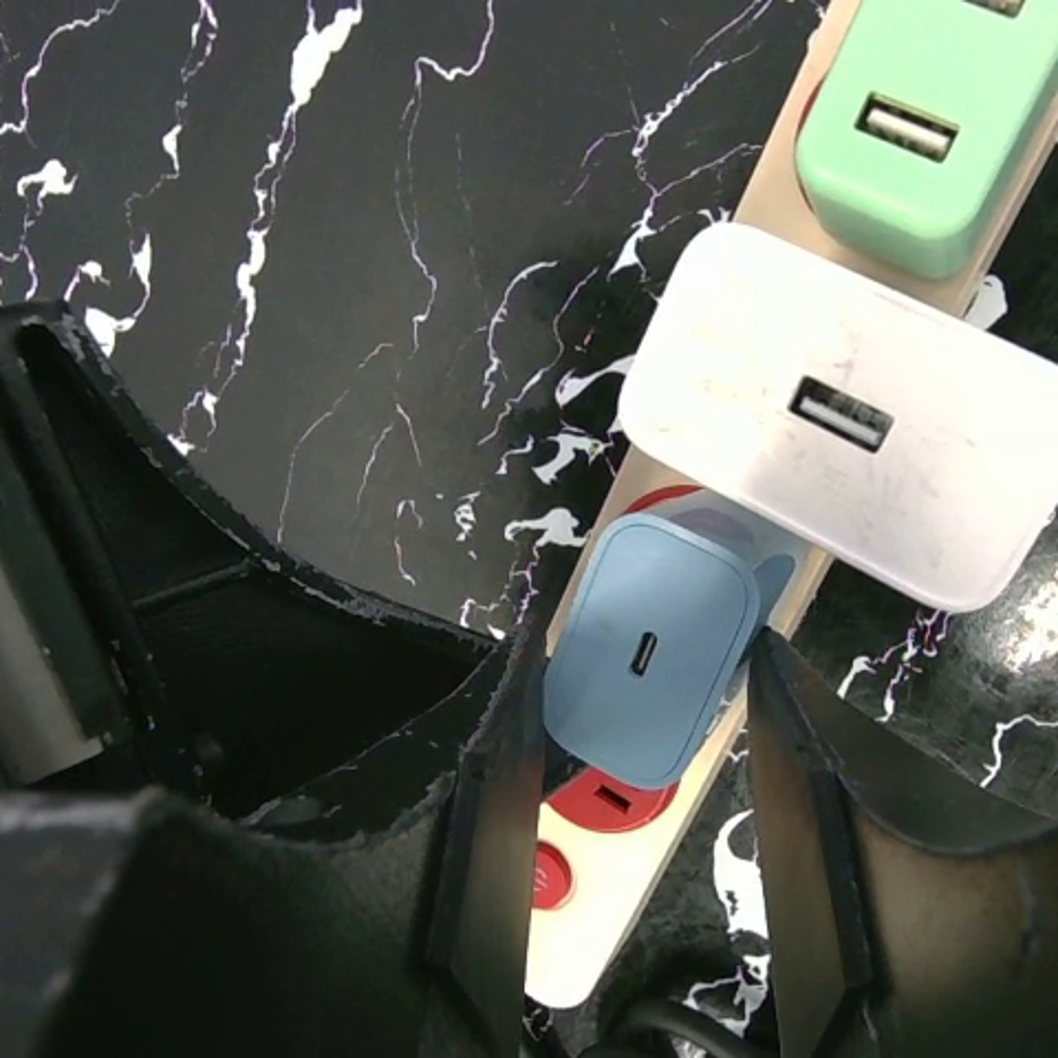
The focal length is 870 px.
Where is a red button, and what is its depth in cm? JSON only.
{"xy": [552, 891], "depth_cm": 19.5}
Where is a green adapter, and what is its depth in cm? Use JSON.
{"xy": [940, 87], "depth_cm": 10.8}
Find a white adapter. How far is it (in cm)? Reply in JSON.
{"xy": [891, 430], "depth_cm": 10.4}
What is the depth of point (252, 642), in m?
0.120
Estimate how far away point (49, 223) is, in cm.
25.8
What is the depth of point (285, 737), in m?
0.124
